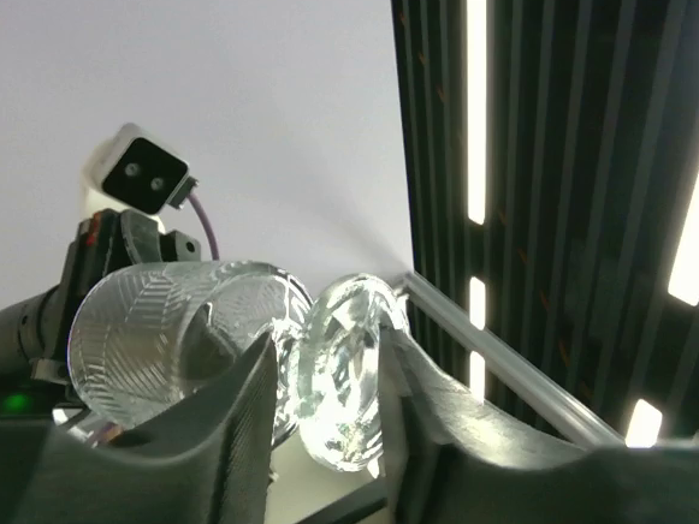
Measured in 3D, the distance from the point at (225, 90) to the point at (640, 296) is 1.79 m.
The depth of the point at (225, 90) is 0.66 m.
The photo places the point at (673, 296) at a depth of 1.73 m.
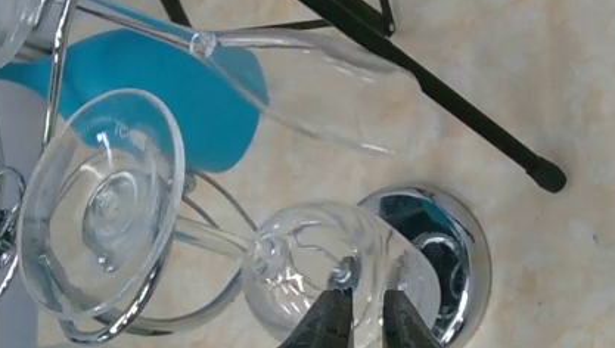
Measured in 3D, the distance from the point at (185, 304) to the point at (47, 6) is 0.48 m.
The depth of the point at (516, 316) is 0.44 m.
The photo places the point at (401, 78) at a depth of 0.40 m.
